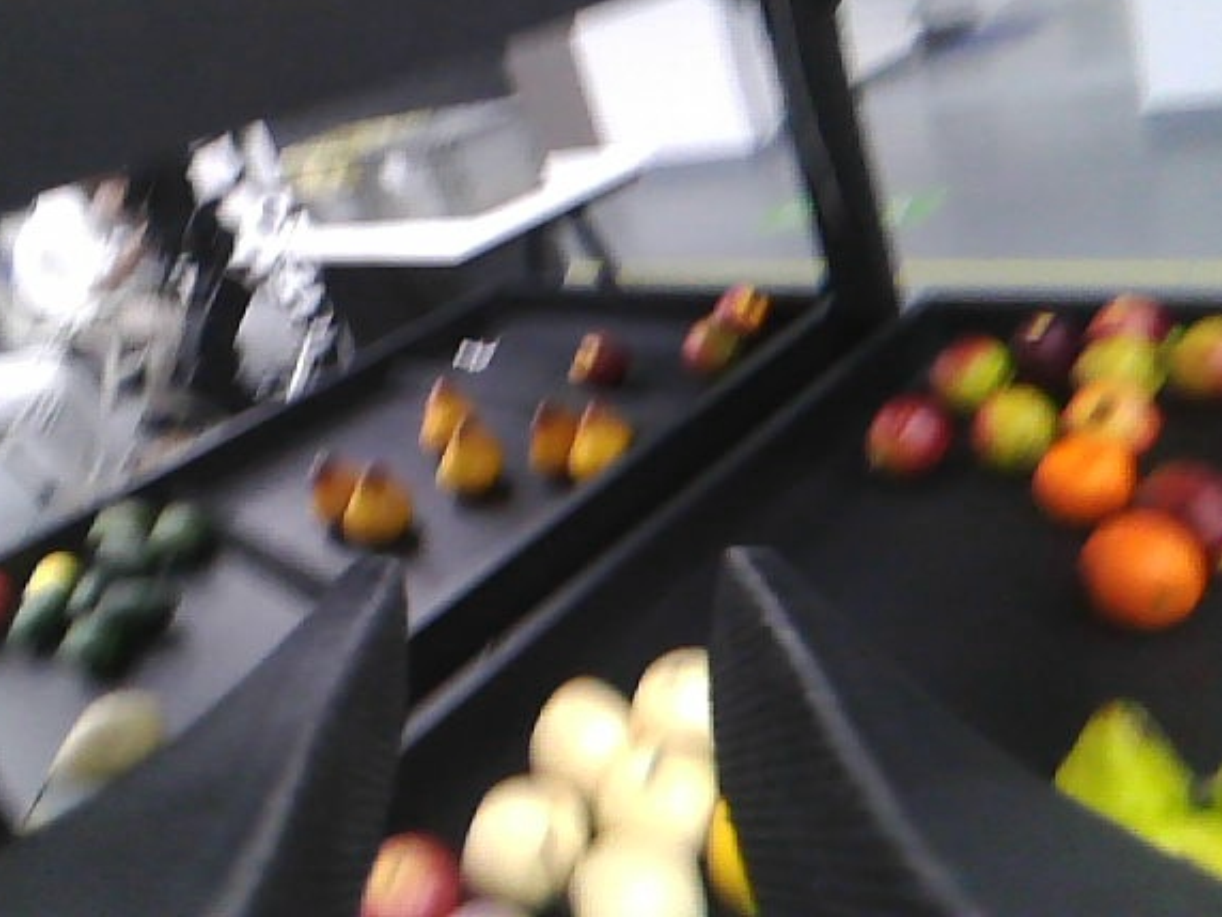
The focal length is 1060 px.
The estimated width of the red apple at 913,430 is 0.077 meters.
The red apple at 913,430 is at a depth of 1.030 meters.
